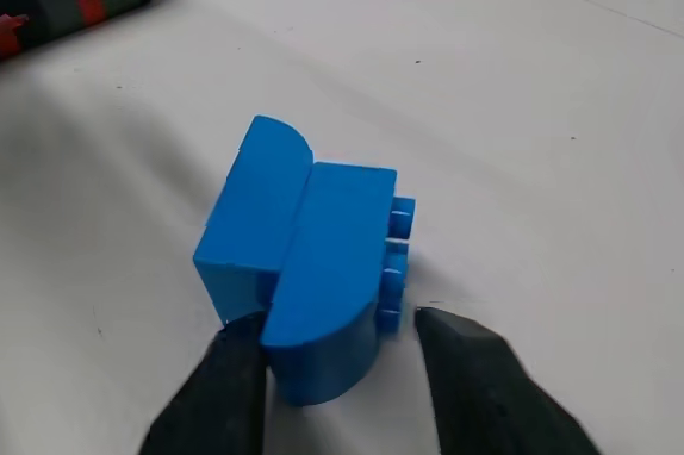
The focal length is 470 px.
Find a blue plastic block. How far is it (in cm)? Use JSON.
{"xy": [296, 247], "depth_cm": 9.2}
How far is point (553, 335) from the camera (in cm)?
10.8
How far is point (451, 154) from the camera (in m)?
0.147
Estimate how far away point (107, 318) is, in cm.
12.2
